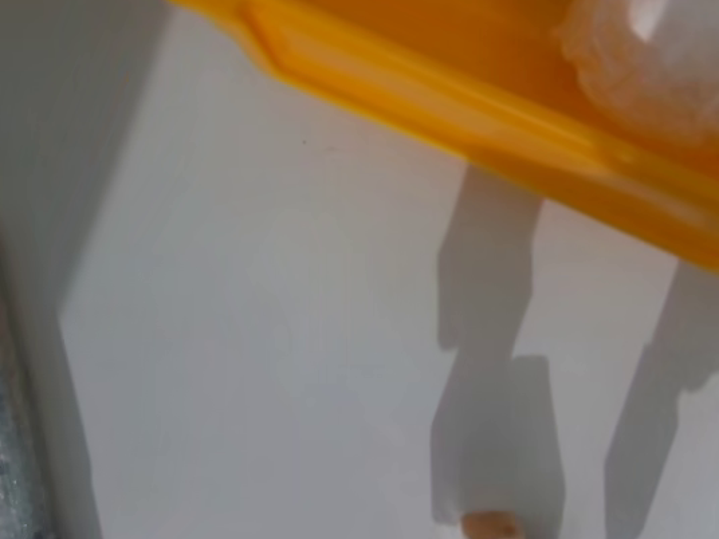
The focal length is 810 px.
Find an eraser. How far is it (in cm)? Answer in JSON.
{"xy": [490, 531], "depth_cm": 18.5}
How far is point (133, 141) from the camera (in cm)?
21.0
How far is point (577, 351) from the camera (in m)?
0.198
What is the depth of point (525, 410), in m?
0.198
